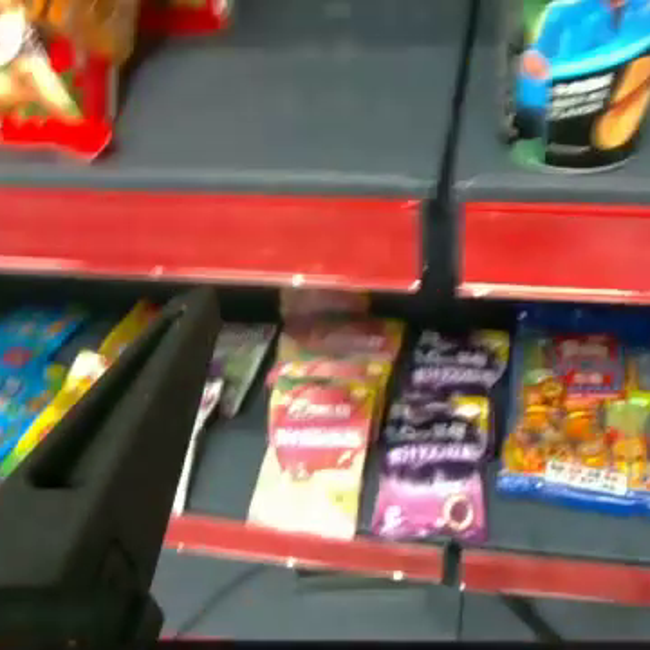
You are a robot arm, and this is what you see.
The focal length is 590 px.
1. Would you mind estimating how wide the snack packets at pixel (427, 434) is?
0.113 m
